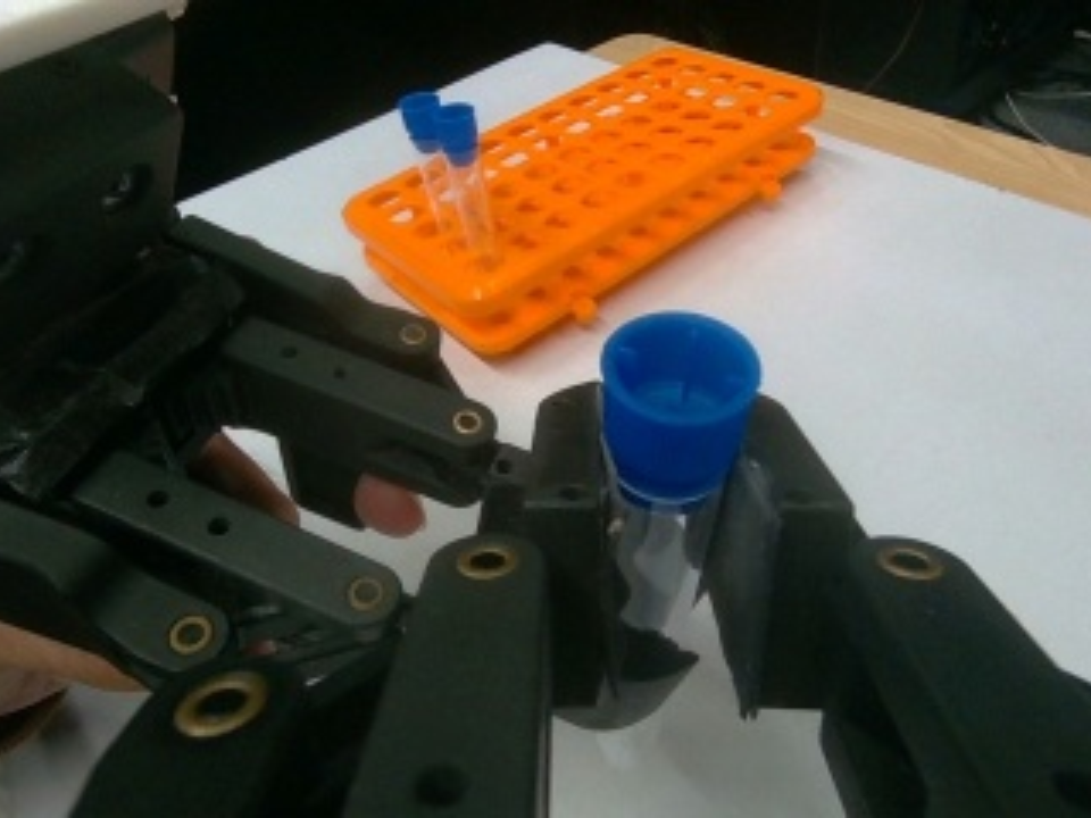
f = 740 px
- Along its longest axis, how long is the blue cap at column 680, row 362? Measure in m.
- 0.021 meters
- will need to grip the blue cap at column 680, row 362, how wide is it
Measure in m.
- 0.015 meters
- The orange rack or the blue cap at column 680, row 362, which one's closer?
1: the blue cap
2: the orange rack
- 1
